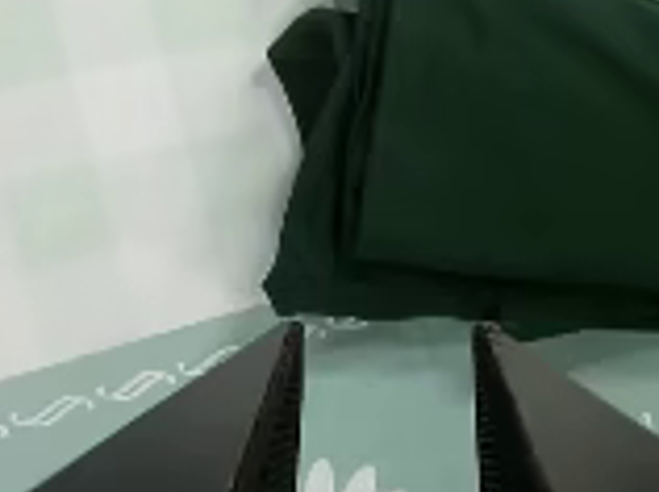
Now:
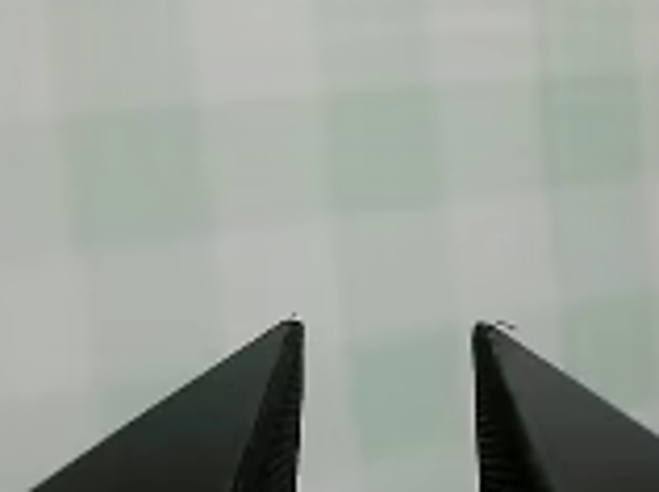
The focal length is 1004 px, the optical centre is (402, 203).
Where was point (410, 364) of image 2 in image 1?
[237, 157]
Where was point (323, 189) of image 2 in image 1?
[149, 36]
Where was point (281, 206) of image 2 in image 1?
[119, 50]
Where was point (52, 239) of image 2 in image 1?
out of view
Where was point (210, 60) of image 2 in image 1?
out of view
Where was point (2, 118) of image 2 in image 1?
out of view
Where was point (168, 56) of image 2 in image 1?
out of view
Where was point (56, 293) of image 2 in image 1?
out of view
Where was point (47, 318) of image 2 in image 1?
out of view
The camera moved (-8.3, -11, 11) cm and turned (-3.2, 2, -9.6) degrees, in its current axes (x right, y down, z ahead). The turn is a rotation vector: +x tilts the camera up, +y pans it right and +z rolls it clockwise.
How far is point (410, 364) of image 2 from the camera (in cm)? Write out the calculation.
In image 1: (237, 157)
Lens distortion: small
Corrected for the turn = (237, 157) rotated by (3.2, -2, 9.6) degrees = (215, 70)
Shift in y = 70 - 364 = -294 px
Pixels from centre = 70 - 203 = -133 px
Depth = (focal length × move down - pixels from centre × move ahead) / shift = (1004 × (-11) - (-133) × 11) / (-294) = (-11044 - (-1463)) / (-294) = -9581 / (-294) = 32.6 cm
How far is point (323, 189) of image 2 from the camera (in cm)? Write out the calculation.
In image 1: (149, 36)
Lens distortion: small
Corrected for the turn = (149, 36) rotated by (3.2, -2, 9.6) degrees = (145, -68)
Shift in y = -68 - 189 = -257 px
Pixels from centre = -68 - 203 = -271 px
Depth = (focal length × move down - pixels from centre × move ahead) / shift = (1004 × (-11) - (-271) × 11) / (-257) = (-11044 - (-2981)) / (-257) = -8063 / (-257) = 31.4 cm
